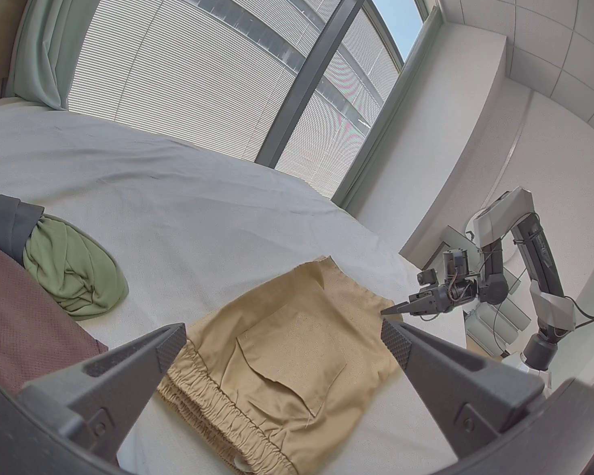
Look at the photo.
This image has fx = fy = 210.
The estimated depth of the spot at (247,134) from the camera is 133.0 centimetres.
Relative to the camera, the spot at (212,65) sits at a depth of 86.8 centimetres.
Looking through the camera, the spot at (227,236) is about 42.2 centimetres away.
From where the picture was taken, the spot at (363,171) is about 203.9 centimetres away.
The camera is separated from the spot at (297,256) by 51.1 centimetres.
